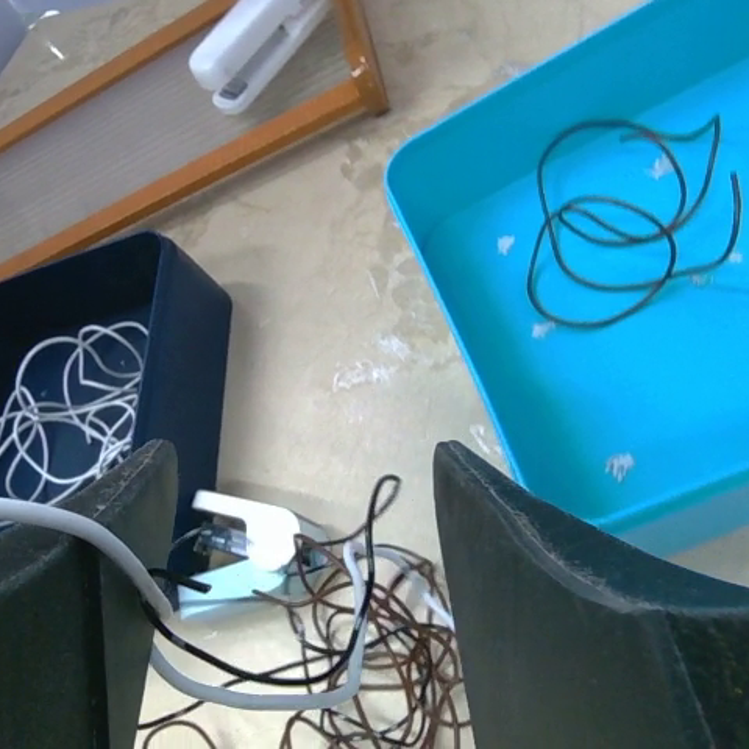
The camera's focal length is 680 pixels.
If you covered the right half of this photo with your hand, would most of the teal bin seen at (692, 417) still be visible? No.
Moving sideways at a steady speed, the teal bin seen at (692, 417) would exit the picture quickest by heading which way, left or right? Right.
